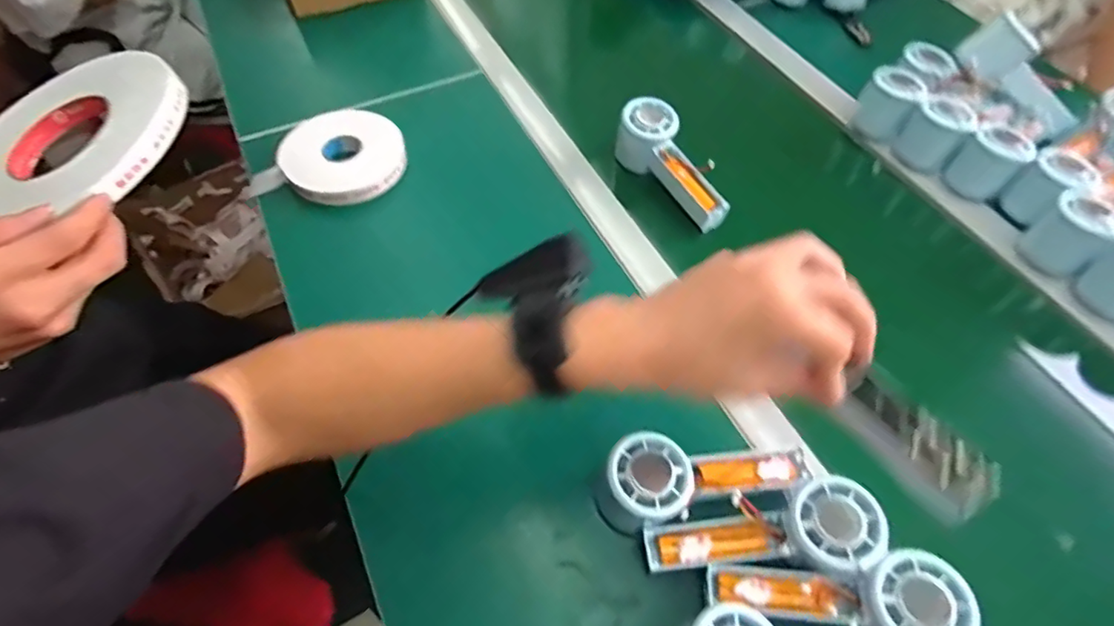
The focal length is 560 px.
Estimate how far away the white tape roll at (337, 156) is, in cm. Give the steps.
Opposite edges: (276, 149), (407, 165)
Physical size ≈ 14.4 cm
Apparent size = sqrt((407 - 276)^2 + (165 - 149)^2) = 132 px
Distance = focal length * physical size / apparent size = 560 * 14.4 / 132 = 61.1 cm
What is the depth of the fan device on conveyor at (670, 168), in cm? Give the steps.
Opposite edges: (627, 101), (703, 233)
Physical size ≈ 15.9 cm
Apparent size = sqrt((703 - 627)^2 + (233 - 101)^2) = 152 px
Distance = focal length * physical size / apparent size = 560 * 15.9 / 152 = 58.6 cm
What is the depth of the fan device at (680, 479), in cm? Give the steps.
Opposite edges: (599, 511), (800, 452)
Physical size ≈ 14.9 cm
Apparent size = sqrt((800 - 599)^2 + (511 - 452)^2) = 209 px
Distance = focal length * physical size / apparent size = 560 * 14.9 / 209 = 39.9 cm
